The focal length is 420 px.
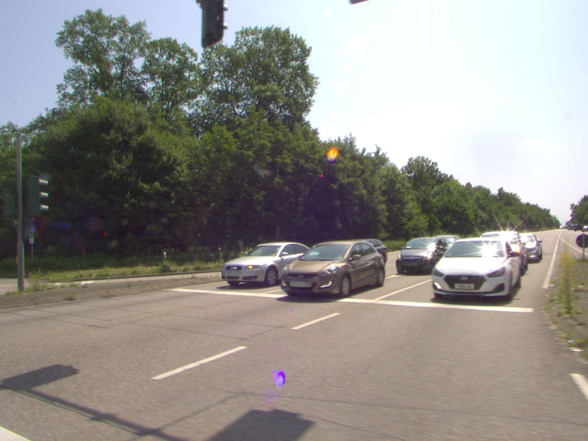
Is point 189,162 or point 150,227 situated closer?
point 150,227

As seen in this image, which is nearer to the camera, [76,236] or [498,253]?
[498,253]

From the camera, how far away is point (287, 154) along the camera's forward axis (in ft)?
119

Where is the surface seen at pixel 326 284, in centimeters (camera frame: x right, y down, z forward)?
(82, 156, 1045)

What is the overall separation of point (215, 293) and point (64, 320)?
15.6ft

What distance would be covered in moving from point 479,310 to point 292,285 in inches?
175

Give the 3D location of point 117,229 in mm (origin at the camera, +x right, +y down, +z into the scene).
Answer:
(-12304, 608, 29468)

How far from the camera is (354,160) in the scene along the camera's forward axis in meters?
39.4

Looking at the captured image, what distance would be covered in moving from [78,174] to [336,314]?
80.2 ft

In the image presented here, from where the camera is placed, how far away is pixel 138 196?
2885 cm

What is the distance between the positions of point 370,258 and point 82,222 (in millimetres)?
21884

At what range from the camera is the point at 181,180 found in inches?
1147

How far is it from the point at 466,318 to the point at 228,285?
9164mm

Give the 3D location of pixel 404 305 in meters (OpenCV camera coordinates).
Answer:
(2.54, 1.88, 9.42)

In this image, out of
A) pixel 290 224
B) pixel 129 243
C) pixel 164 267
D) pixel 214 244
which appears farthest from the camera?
pixel 290 224

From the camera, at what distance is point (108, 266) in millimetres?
25705

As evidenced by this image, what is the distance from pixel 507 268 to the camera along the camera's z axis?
9489 millimetres

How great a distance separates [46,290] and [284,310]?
27.7ft

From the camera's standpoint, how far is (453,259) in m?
10.4

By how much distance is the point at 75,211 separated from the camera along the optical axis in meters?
26.9

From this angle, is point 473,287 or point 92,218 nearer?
point 473,287

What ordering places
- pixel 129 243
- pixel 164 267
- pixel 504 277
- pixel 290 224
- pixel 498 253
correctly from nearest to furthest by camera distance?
pixel 504 277
pixel 498 253
pixel 164 267
pixel 129 243
pixel 290 224

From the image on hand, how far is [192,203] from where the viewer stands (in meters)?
31.0
